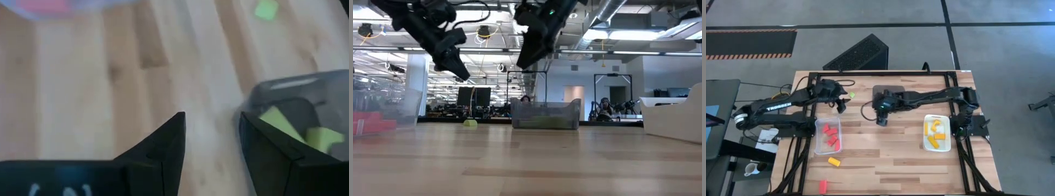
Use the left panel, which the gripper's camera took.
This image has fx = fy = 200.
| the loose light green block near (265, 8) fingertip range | 28.0 centimeters |
